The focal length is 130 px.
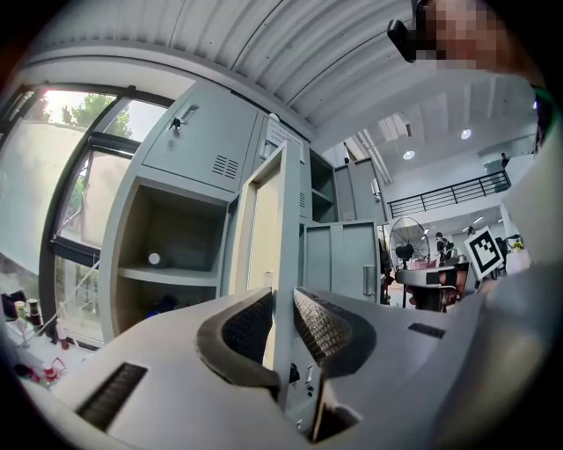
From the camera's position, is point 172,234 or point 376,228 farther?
point 172,234

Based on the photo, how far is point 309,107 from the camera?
4.193 ft

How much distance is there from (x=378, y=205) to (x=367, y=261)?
14.76 inches

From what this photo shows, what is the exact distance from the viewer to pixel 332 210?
79.6 cm

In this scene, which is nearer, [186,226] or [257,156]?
[257,156]

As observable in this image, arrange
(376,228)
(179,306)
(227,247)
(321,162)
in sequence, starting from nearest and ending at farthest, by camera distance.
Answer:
(227,247) < (376,228) < (179,306) < (321,162)

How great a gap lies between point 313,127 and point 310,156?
125.7cm

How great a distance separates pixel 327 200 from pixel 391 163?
20.670ft

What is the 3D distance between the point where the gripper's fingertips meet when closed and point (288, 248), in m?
0.033

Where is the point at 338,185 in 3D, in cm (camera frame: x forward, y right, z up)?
(77.2, 35.7, 24.4)

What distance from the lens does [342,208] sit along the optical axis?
2.364 ft

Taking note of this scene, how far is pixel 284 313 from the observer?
103 millimetres

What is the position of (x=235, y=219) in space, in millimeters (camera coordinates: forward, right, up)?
(329, -116, 12)

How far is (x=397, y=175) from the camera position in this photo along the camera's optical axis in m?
4.942

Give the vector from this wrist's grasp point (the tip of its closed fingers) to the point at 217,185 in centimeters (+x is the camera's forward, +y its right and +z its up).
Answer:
(21.8, -17.5, 15.5)

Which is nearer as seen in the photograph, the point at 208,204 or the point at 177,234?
the point at 208,204

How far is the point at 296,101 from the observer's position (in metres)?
1.219

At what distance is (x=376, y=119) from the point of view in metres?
1.040

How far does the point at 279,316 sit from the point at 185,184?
0.338 metres

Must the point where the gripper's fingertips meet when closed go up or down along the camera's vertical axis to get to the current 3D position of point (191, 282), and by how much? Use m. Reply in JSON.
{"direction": "down", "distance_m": 0.077}

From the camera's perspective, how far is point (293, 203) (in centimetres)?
12.5

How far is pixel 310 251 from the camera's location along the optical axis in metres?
0.491

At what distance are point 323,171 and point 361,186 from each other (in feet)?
0.913

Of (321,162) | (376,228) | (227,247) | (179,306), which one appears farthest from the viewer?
(321,162)

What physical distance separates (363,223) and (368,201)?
31.2 cm

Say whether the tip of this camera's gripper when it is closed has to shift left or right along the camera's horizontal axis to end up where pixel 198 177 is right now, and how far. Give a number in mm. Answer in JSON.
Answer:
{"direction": "left", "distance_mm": 218}

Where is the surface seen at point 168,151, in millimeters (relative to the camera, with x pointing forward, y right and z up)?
(253, -285, 185)
